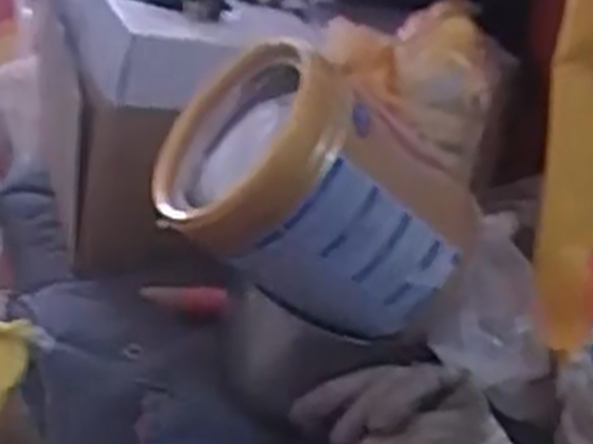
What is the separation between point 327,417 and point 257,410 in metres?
0.050

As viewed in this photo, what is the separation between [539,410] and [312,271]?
18.9 centimetres

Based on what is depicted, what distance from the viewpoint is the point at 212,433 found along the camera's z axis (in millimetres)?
688

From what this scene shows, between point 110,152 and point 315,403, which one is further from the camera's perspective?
point 110,152

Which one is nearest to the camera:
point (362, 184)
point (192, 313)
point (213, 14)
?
point (362, 184)

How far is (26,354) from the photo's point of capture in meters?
0.731

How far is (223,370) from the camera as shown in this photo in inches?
28.34

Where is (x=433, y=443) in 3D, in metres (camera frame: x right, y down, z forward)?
(0.078, 0.126, 0.631)

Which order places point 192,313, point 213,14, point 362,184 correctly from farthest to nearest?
point 213,14 → point 192,313 → point 362,184

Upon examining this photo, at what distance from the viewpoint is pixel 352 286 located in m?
0.663

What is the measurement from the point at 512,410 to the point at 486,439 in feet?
0.250

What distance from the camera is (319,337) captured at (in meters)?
0.681

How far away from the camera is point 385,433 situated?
2.105 ft

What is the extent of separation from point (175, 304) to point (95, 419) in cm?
11.7

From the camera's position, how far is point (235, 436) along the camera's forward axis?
2.248 ft

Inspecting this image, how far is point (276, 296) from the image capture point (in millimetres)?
675

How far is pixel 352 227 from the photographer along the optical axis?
0.643m

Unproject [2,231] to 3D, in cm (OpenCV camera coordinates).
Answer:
(-27.3, 0.9, 103.3)

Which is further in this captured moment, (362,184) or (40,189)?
(40,189)

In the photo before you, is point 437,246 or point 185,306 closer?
point 437,246

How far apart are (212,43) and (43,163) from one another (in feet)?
0.676

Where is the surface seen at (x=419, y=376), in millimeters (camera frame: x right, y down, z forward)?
(74, 93, 670)

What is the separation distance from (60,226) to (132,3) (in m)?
0.203
